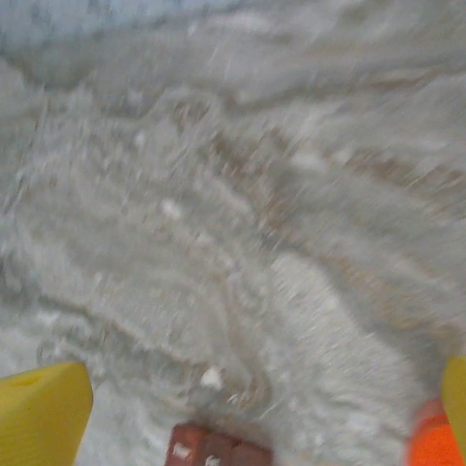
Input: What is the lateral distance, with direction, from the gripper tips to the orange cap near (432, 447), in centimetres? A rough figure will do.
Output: right by 12 cm
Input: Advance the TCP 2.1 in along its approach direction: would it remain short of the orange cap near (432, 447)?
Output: yes
